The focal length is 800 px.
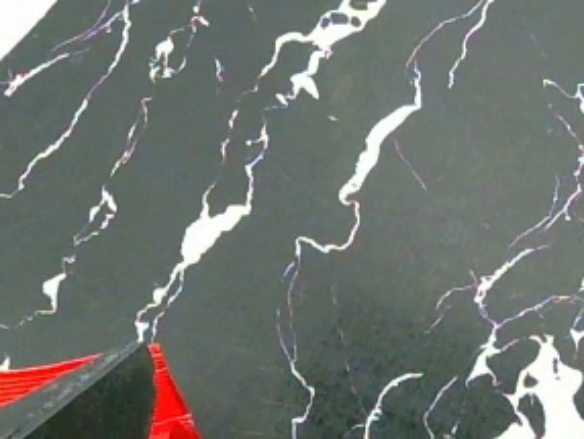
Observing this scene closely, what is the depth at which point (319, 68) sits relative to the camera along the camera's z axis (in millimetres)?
306

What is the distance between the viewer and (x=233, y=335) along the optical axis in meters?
0.254

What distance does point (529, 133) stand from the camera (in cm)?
28.2

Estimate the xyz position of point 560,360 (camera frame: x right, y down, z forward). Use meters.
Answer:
(0.083, 0.044, 0.238)

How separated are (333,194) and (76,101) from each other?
0.105 meters

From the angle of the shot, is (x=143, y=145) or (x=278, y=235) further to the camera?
(x=143, y=145)

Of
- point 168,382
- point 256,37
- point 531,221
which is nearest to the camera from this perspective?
point 168,382

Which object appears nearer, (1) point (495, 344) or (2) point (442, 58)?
(1) point (495, 344)

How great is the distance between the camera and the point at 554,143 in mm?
278

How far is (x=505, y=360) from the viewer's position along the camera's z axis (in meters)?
0.240

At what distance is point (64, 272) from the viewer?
272 mm

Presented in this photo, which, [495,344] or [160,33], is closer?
[495,344]

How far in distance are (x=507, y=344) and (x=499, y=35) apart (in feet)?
0.421

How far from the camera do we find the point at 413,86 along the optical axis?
29.7 cm

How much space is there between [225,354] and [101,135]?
0.099 m

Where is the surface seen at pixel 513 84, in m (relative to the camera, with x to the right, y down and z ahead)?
(0.083, -0.051, 0.294)

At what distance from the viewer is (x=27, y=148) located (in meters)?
0.300

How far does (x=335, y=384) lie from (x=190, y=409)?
4.4 cm

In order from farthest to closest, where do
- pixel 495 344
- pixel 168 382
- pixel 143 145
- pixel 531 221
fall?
pixel 143 145 → pixel 531 221 → pixel 495 344 → pixel 168 382

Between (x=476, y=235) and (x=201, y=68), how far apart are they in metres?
0.124

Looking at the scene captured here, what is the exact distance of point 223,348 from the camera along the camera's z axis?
25.2 cm

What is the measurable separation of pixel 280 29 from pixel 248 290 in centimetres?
11.3

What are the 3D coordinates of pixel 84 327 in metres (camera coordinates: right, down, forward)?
(-0.065, 0.035, 0.261)
